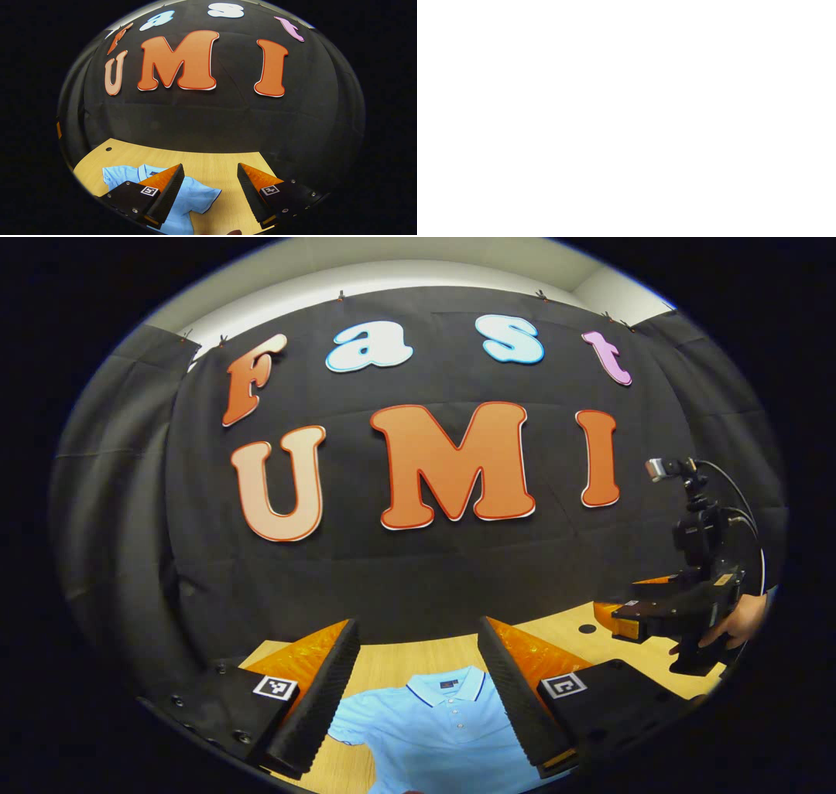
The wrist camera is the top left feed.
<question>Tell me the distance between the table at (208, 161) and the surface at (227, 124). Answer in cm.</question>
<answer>22.5 cm</answer>
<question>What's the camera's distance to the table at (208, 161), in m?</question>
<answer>0.467 m</answer>
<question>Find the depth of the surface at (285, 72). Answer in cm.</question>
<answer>32.8 cm</answer>
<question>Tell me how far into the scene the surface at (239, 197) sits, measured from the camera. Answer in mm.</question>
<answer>255 mm</answer>
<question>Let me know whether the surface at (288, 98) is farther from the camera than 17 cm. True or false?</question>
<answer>true</answer>
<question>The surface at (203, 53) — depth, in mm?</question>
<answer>319 mm</answer>
